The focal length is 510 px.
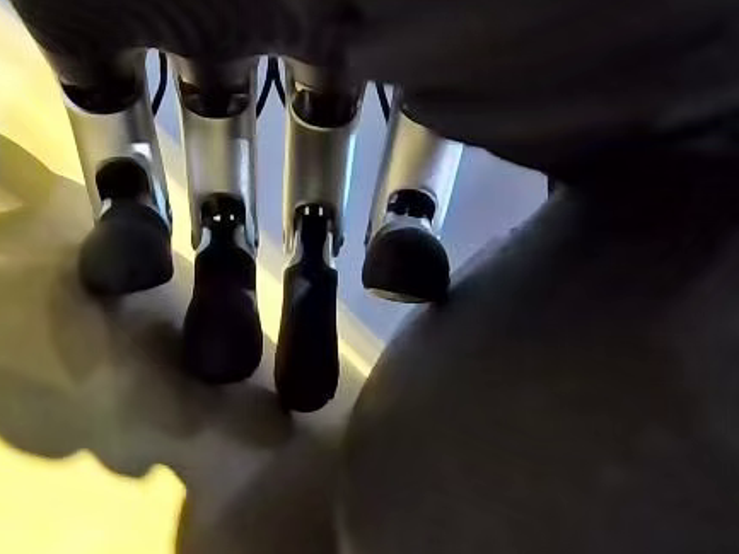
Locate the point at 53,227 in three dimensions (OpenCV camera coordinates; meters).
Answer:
(-0.071, -0.011, 0.112)

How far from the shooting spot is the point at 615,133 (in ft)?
0.252

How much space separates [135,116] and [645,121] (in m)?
0.094

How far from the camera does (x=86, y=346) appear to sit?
0.297 ft

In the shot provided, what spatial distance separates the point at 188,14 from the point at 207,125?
37 millimetres

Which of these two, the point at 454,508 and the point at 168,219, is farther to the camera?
the point at 168,219

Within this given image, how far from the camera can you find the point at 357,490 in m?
0.084

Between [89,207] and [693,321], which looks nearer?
[693,321]

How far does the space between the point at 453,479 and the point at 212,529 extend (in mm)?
36

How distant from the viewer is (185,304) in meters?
0.128

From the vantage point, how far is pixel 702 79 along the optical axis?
0.218ft

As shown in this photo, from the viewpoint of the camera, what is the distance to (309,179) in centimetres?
11.9

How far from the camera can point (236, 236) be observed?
0.123m

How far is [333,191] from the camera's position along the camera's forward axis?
0.123 m

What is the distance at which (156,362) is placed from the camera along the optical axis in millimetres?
101

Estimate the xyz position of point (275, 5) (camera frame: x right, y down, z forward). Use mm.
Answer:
(-13, -37, 72)

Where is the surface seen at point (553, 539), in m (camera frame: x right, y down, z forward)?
(0.022, 0.032, 0.062)

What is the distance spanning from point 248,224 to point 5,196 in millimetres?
53

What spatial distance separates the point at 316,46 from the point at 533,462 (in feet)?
0.214

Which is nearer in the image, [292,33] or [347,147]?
[292,33]
